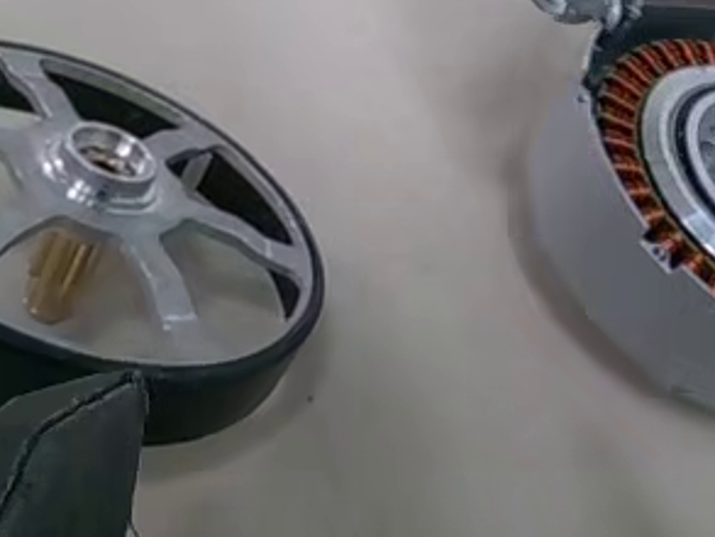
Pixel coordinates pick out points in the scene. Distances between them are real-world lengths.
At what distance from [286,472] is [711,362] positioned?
0.083 meters

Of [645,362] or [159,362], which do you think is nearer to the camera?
[159,362]

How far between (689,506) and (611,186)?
6.0cm

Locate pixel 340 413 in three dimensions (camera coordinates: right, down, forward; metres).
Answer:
(-0.003, 0.024, 0.161)

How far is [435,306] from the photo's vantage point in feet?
0.608

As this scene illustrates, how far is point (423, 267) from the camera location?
0.626 ft

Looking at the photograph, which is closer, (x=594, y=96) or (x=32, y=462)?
(x=32, y=462)

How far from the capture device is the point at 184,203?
0.149 meters

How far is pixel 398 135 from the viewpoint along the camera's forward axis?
8.41 inches

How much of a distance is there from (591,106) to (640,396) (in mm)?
58

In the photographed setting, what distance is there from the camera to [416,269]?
0.190 metres

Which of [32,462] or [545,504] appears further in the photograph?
[545,504]

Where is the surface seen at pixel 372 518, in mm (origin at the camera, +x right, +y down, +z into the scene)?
(2, 39, 150)

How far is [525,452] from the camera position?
169 mm

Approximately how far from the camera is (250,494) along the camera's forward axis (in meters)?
0.146

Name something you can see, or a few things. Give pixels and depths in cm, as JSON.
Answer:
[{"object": "spoked rotor", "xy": [54, 230], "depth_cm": 13.5}]

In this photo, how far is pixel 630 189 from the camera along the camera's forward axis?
0.178 m
